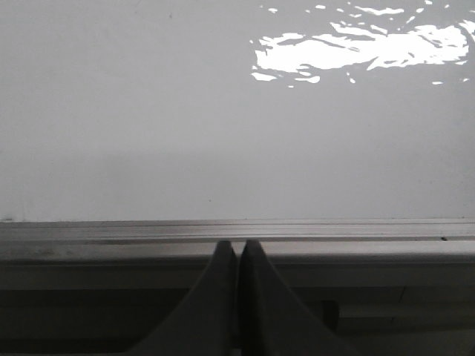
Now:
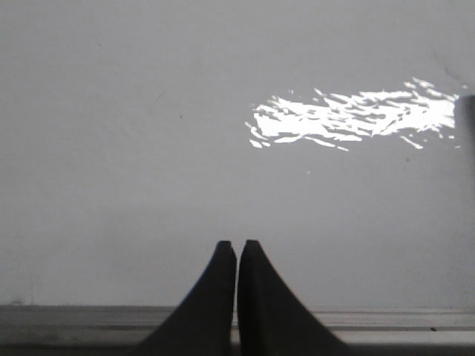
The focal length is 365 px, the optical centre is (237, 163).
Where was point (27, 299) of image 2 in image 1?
[18, 216]
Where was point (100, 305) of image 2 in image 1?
[95, 220]
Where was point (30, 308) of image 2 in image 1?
[22, 225]
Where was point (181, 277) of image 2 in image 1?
[179, 192]
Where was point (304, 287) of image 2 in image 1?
[309, 199]
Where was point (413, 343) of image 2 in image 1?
[422, 253]
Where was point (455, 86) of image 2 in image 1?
out of view
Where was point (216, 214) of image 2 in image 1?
[214, 127]
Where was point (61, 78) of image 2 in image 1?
out of view
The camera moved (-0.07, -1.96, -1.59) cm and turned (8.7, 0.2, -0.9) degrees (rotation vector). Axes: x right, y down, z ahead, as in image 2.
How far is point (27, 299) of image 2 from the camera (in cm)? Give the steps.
Same point in image 1: (18, 216)
Lens distortion: small
With the camera's turn undone = (18, 216) rotated by (-8.7, -0.2, 0.9) degrees = (8, 271)
Disparity in y = 271 - 299 = -28 px
Pixels from centre = 271 - 163 = 108 px
Depth = (focal length · move down - pixels from centre · move ahead) / disparity = (365 · (-1.96) - 108 · (-1.59)) / (-28) = (-715.4 - (-171.72)) / (-28) = -543.68 / (-28) = 19.4 cm
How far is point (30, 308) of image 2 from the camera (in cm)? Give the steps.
Same point in image 1: (22, 225)
Lens distortion: small
With the camera's turn undone = (22, 225) rotated by (-8.7, -0.2, 0.9) degrees = (11, 281)
Disparity in y = 281 - 308 = -27 px
Pixels from centre = 281 - 163 = 118 px
Depth = (focal length · move down - pixels from centre · move ahead) / disparity = (365 · (-1.96) - 118 · (-1.59)) / (-27) = (-715.4 - (-187.62)) / (-27) = -527.78 / (-27) = 19.5 cm
